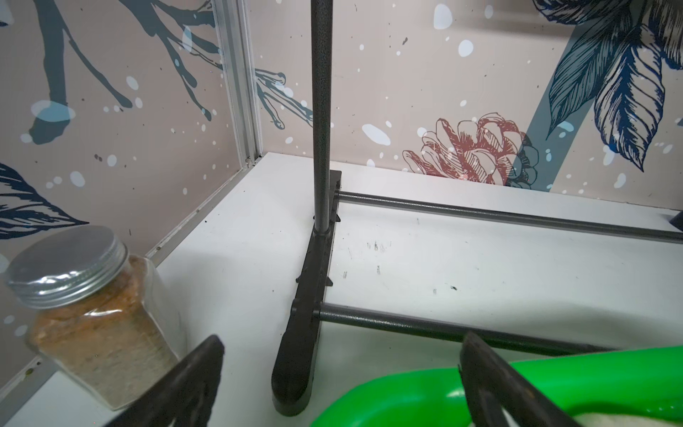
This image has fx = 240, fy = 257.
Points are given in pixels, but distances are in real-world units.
- How far is pixel 440,157 to pixel 462,217?
- Around 175 mm
- Measure the spice jar at 88,314 to the green basket at 406,391, straight line.
- Around 161 mm
- When you look at this photo, can you tell me which of the two, pixel 440,157 or the spice jar at 88,314, is positioned farther away from the camera that took it?
- Pixel 440,157
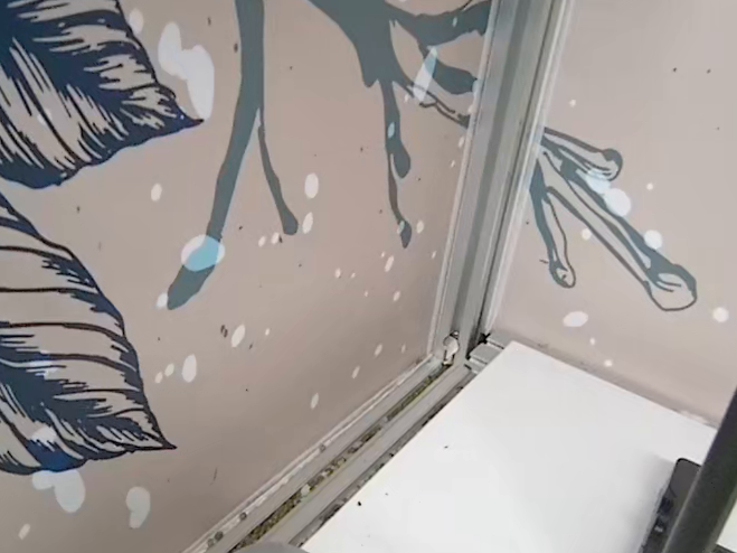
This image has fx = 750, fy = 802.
- How far is pixel 733,281 to pixel 616,316?
- Around 83 mm
- Measure pixel 367,468 to pixel 640,157, straight line.
- Around 283 mm
- When you look at this photo, can you tell me which of the two, pixel 277,404 or pixel 733,281, is positioned farther away from the camera that took it?
- Pixel 733,281
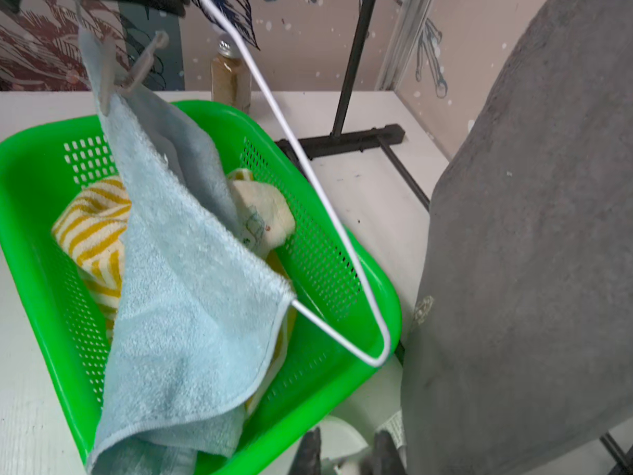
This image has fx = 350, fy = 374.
- How far is pixel 210,223 to pixel 118,458?
- Around 148 mm
- Measure pixel 400,121 to pixel 128,336, straight line.
- Around 631 mm
- When you look at this photo, can you tell me which of the two, pixel 81,310 or pixel 570,218, is positioned farther away from the camera that took it?
- Pixel 81,310
